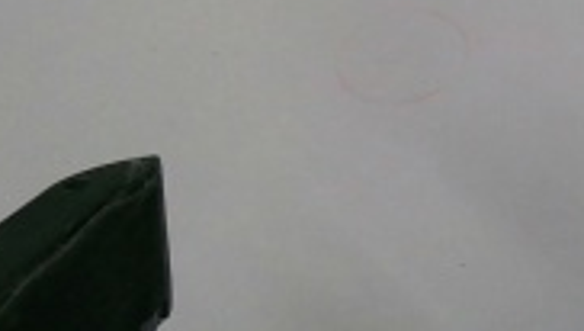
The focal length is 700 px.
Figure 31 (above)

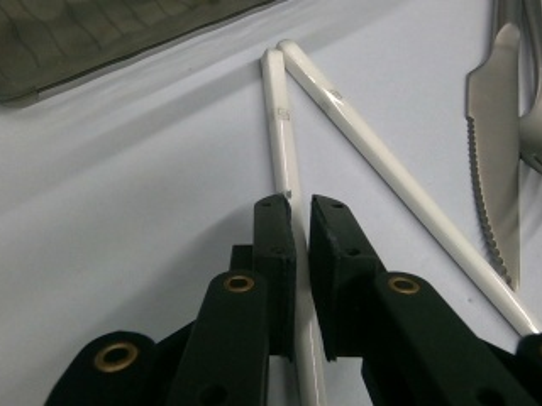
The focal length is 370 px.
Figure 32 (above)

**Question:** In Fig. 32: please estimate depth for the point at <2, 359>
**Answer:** About 3.6 inches.

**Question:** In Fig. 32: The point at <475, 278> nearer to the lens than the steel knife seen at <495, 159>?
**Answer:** Yes.

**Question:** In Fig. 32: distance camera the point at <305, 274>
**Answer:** About 3.7 inches.

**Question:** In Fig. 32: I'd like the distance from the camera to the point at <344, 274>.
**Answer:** About 3.0 inches.

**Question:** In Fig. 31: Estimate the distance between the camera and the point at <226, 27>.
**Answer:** About 9.1 inches.

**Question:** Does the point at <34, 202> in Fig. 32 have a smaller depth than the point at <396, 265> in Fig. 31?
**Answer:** Yes.

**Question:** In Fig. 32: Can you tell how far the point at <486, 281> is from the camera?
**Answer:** About 4.7 inches.

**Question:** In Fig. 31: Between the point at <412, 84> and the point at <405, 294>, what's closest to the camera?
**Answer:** The point at <405, 294>.

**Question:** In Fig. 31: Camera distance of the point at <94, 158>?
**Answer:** About 8.3 inches.

